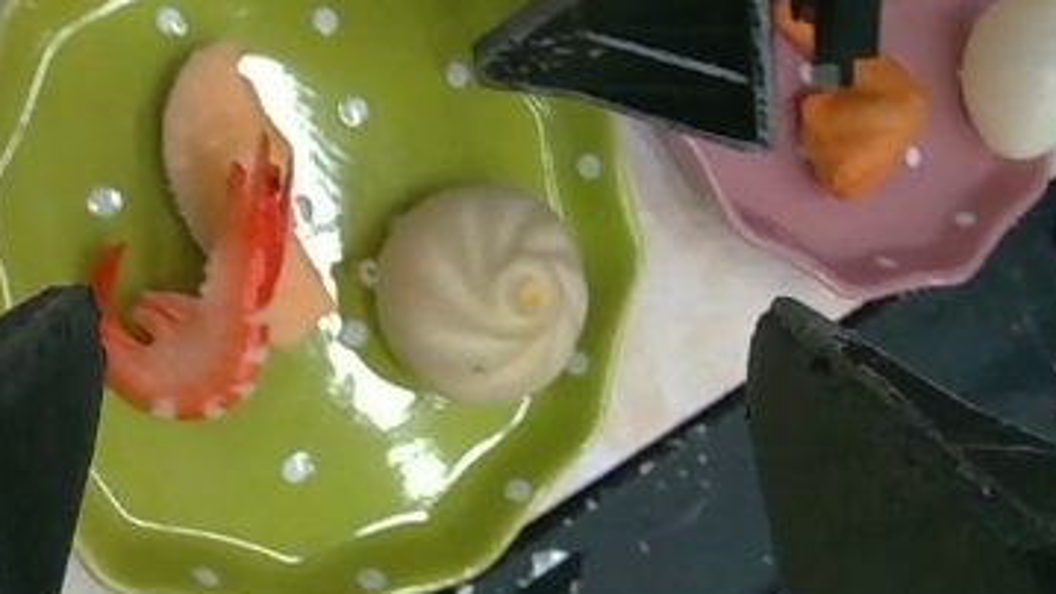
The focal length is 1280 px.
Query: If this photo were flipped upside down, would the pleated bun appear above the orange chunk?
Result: Yes
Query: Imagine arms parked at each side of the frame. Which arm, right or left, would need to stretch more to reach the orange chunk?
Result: Left
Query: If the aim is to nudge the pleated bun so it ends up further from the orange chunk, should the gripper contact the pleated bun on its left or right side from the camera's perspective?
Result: Right
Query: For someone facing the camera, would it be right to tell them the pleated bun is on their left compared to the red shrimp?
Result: Yes
